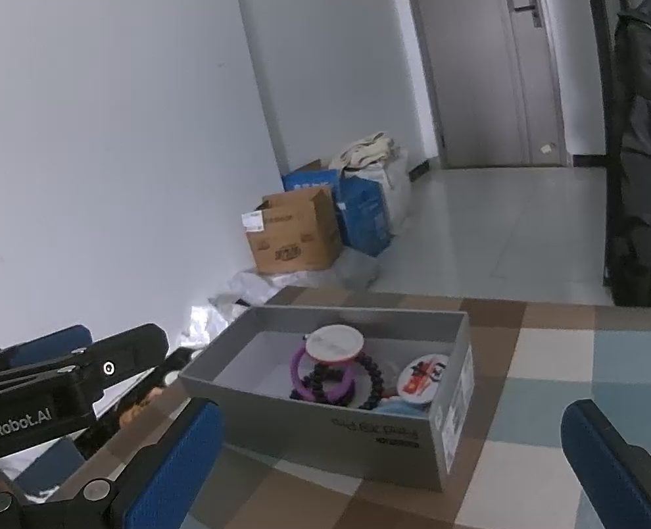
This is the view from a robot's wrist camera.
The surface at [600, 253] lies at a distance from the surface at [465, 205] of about 800 millimetres.
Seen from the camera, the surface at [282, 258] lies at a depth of 1286 millimetres.
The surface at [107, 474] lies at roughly 266 millimetres from the camera.
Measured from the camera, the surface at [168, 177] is 1118 millimetres away.
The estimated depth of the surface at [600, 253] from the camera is 1134 millimetres.
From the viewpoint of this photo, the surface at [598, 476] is 67 millimetres away.
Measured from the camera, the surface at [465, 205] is 1854 millimetres away.
